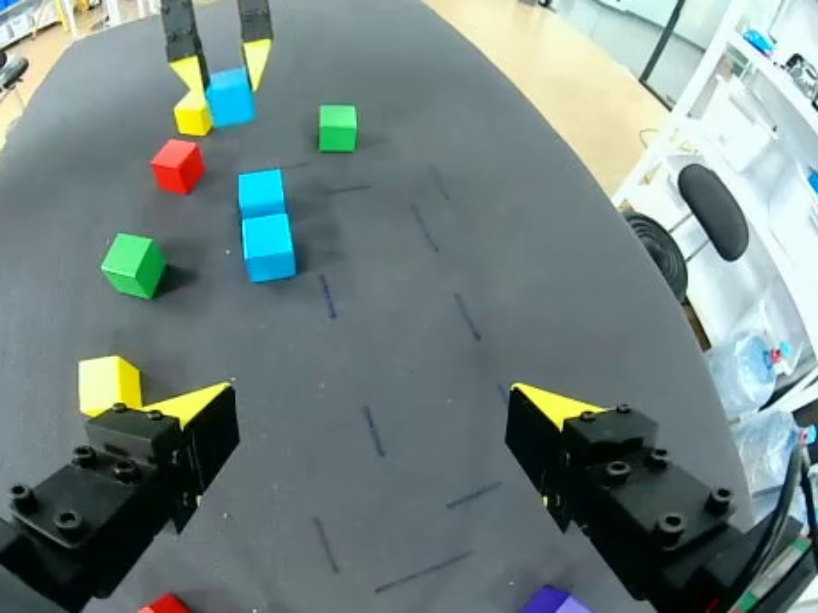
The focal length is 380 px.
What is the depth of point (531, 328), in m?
0.243
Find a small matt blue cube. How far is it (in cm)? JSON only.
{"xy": [269, 252], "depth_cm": 21.6}
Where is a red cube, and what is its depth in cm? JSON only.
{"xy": [179, 164], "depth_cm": 24.7}
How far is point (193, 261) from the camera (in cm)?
23.7
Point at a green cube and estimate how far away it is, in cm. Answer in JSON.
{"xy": [134, 261], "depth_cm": 19.8}
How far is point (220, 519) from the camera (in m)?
0.152
